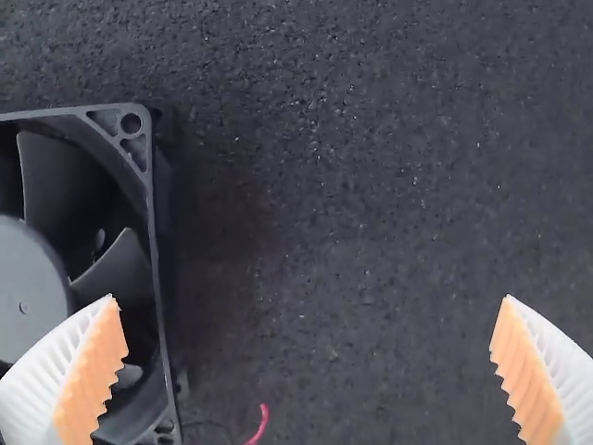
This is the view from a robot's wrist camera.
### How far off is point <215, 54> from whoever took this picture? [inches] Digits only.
5.2

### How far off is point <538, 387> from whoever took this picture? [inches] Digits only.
3.8

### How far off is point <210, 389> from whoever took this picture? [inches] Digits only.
6.2

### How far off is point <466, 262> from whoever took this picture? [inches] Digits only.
6.2

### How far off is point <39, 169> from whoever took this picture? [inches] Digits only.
4.2

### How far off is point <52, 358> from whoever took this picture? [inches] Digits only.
3.8

